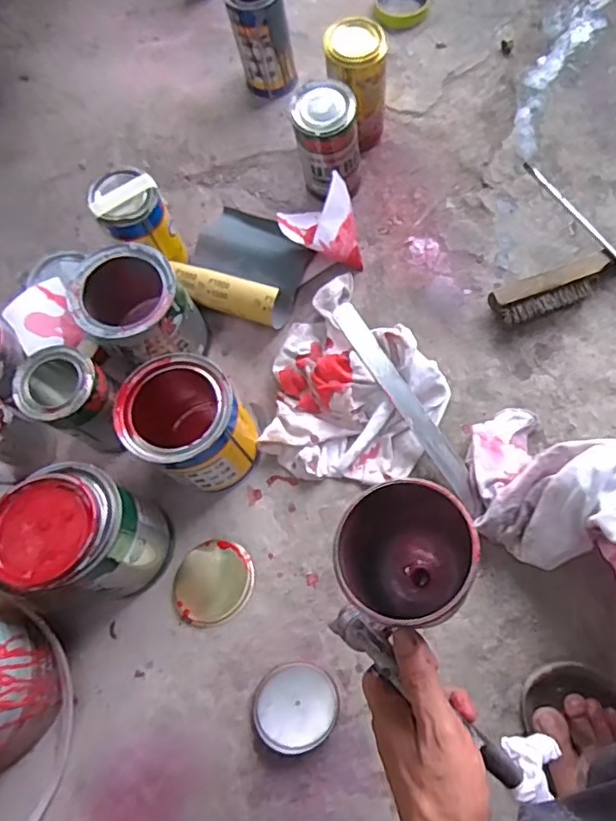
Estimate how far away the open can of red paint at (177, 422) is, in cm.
58.4
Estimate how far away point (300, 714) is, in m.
0.544
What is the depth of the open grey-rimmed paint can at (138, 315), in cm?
63.3
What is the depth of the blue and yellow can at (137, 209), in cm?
66.3
